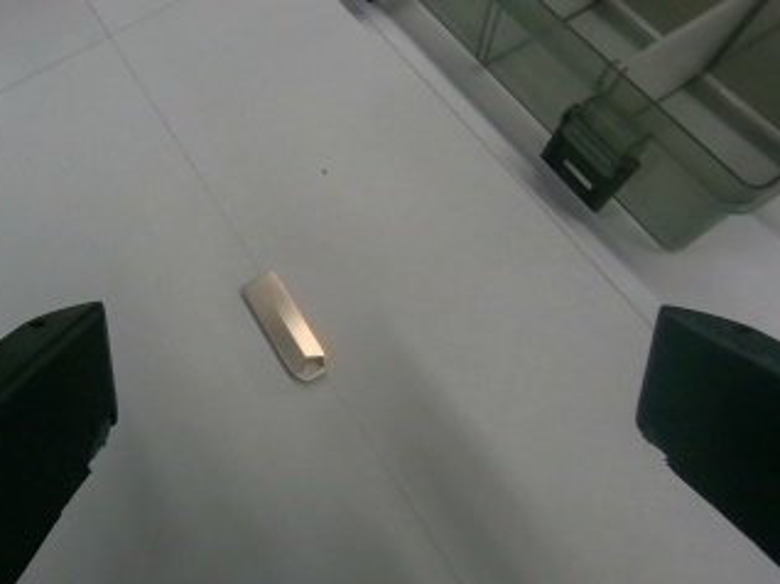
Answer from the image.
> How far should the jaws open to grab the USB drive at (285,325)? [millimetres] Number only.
13
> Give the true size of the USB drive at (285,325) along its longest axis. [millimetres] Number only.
39
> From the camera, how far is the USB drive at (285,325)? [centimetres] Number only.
17.2
